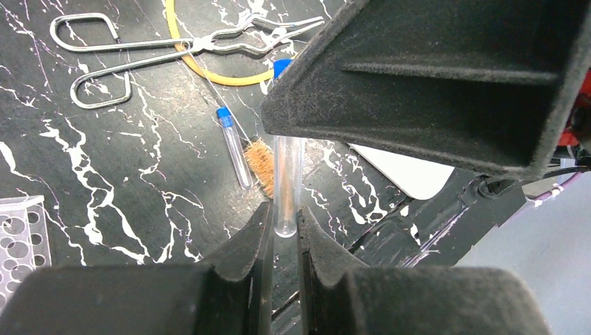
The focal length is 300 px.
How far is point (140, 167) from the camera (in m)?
0.279
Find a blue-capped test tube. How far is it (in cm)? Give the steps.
Pixel: (224, 115)
Edge pixels: (222, 107), (248, 188)
Size in the image = √((248 - 222)² + (188 - 107)²) = 85 px
Physical size ≈ 8.4 cm
Distance = focal length · physical size / size in the image = 300 · 8.4 / 85 = 29.6 cm
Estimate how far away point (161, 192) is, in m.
0.287
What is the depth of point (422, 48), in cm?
7.4
